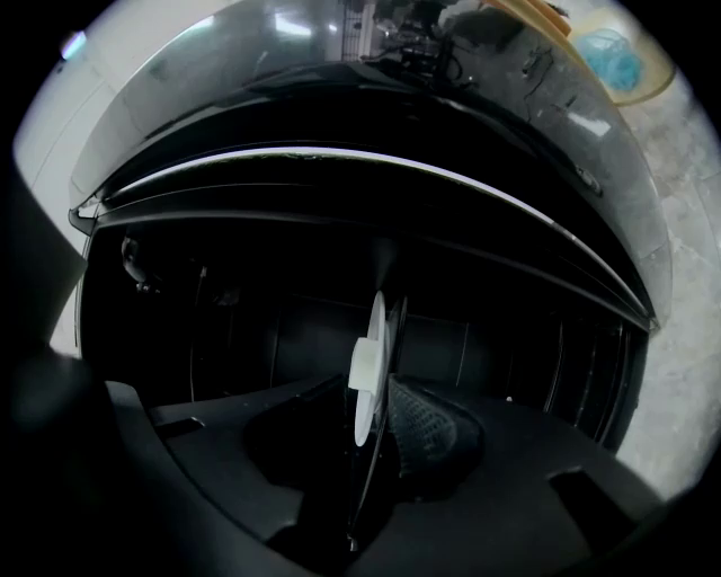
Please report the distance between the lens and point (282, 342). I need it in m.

0.367m

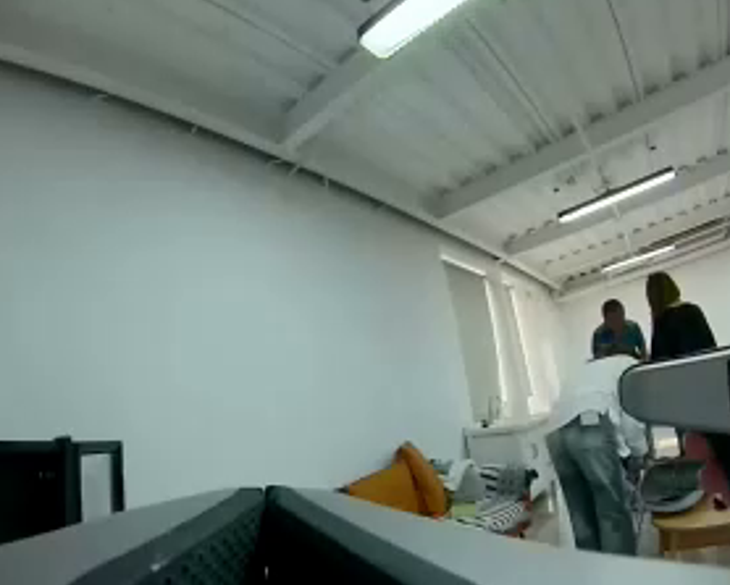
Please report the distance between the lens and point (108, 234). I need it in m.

1.575m

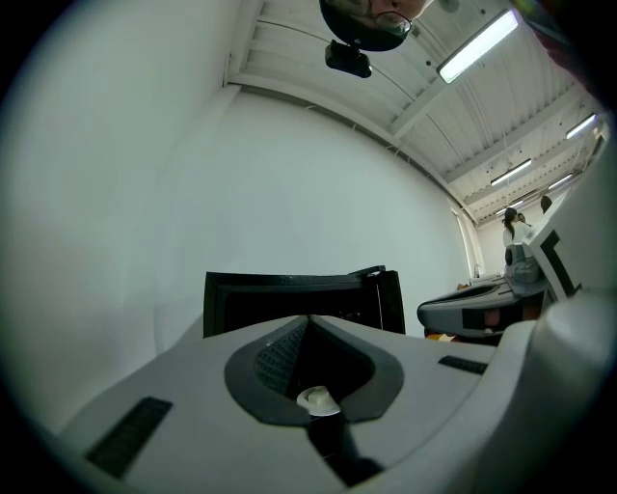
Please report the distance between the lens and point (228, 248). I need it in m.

0.602m

